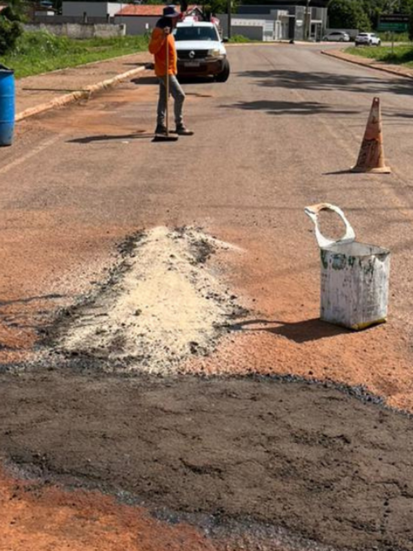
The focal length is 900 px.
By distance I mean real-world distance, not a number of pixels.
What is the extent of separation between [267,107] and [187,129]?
177 inches

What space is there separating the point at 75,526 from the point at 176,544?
1.37 feet

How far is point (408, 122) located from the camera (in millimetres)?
17406

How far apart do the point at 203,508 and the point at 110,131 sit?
1246 cm

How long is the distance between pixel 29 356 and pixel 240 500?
6.37 feet

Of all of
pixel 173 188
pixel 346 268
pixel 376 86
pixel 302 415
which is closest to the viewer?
pixel 302 415

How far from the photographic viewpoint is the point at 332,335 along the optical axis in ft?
18.5

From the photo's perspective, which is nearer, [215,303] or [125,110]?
[215,303]

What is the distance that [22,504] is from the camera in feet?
12.0

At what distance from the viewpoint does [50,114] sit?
17.9 meters

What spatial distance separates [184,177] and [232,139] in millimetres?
3569

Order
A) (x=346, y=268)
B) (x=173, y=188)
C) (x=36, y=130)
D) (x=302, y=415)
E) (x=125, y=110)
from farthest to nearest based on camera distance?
(x=125, y=110) > (x=36, y=130) > (x=173, y=188) > (x=346, y=268) > (x=302, y=415)

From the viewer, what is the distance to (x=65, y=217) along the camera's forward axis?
8.70 metres

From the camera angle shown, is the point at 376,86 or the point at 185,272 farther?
the point at 376,86

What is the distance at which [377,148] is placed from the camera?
11.5 metres

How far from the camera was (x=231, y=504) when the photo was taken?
3.66 m

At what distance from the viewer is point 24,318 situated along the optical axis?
5.81 meters

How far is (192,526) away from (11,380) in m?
1.72

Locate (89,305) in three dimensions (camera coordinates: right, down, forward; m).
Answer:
(-0.78, 0.20, 5.97)

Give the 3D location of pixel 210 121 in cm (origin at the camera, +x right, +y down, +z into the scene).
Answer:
(8, -288, 1681)

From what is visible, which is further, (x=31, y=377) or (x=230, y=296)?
(x=230, y=296)

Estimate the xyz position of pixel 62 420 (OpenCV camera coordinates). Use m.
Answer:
(-0.70, 0.70, 4.37)

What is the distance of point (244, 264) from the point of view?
7.13 m
